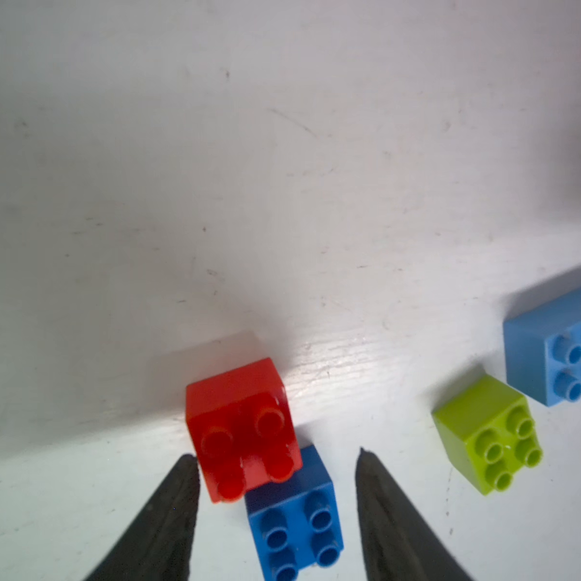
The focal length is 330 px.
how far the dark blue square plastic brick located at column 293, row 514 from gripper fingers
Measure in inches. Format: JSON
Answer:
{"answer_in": 1}
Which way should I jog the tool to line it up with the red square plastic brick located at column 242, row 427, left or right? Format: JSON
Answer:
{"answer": "left"}
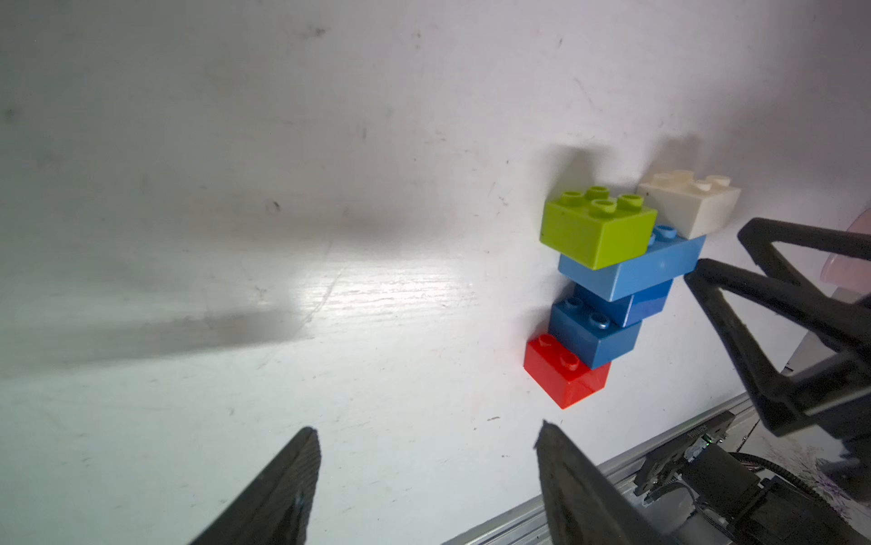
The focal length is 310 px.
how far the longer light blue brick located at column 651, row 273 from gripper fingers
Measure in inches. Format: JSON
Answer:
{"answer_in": 5}
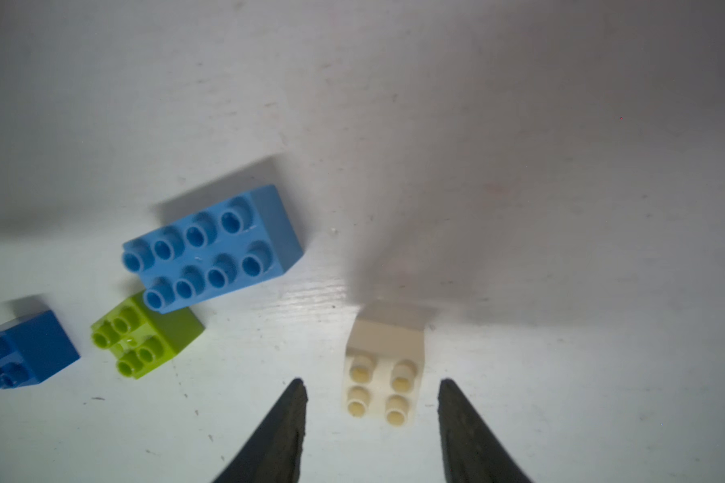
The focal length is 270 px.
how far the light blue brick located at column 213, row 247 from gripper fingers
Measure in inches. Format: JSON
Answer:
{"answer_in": 3}
